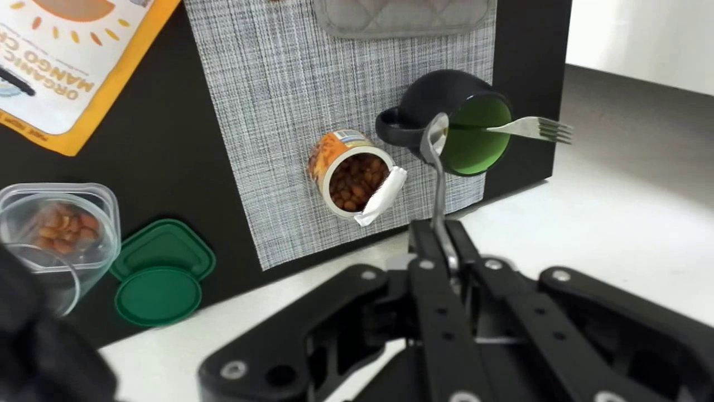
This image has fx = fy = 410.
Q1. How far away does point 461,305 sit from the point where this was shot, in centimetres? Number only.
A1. 10.0

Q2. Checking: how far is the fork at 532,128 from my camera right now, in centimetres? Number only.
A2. 39.6

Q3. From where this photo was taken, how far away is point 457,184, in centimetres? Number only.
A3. 55.7

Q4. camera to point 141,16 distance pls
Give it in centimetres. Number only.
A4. 32.3

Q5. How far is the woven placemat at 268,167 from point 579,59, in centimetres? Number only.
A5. 51.6

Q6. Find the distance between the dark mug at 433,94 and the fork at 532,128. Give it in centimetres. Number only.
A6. 10.0

